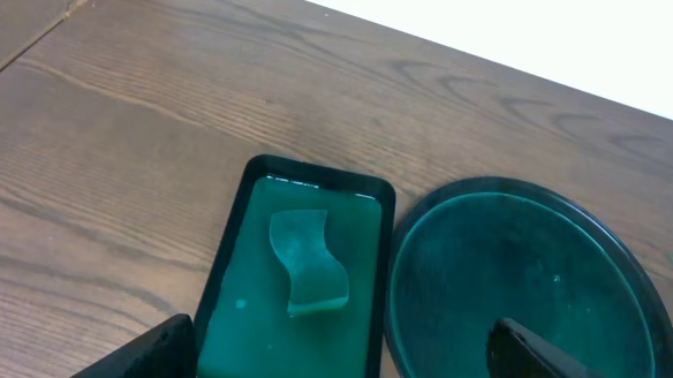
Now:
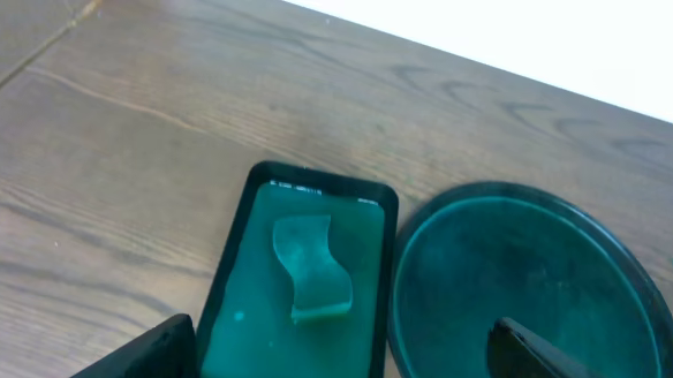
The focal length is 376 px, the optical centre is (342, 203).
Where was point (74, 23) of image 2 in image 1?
[68, 14]
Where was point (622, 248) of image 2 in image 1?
[619, 243]
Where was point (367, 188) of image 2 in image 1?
[364, 183]
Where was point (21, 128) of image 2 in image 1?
[14, 120]
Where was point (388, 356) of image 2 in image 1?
[385, 351]
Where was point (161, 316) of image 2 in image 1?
[158, 311]
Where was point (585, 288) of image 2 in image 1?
[582, 283]
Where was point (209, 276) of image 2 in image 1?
[205, 270]
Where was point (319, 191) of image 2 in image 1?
[316, 186]
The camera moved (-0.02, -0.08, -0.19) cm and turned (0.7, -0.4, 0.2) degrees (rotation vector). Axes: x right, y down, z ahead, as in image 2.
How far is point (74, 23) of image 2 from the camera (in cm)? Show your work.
Match in image 1: (68, 14)
Lens distortion: small
With the camera's turn undone = (68, 14) rotated by (-0.7, 0.4, -0.2) degrees = (73, 22)
Disparity in x = 73 - 74 = -1 px, too small to triangulate
Estimated depth ≈ 60.5 cm
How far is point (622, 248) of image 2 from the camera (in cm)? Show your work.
Match in image 1: (619, 243)
Lens distortion: small
With the camera's turn undone = (619, 243) rotated by (-0.7, 0.4, -0.2) degrees = (624, 247)
Disparity in x = 624 - 622 = 2 px, too small to triangulate
Estimated depth ≈ 50.0 cm
